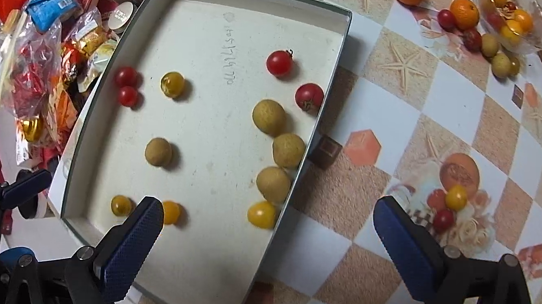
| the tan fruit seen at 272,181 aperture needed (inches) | 0.9 |
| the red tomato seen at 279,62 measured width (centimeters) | 2.2 |
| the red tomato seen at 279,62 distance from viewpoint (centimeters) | 20.1 |
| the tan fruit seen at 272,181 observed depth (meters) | 0.181 |
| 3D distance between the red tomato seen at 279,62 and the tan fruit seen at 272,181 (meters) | 0.095 |
